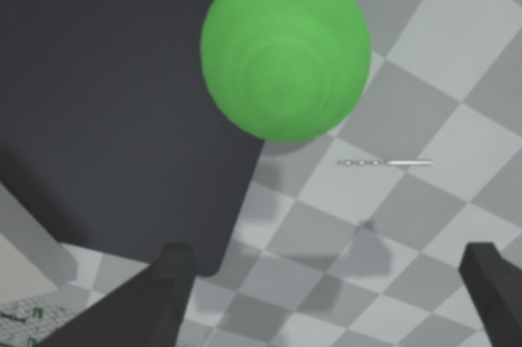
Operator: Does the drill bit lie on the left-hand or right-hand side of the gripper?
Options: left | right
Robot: right
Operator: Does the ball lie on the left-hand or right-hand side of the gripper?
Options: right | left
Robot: left
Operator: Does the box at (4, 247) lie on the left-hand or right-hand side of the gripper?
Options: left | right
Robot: left
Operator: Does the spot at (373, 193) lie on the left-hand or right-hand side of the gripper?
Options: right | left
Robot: right
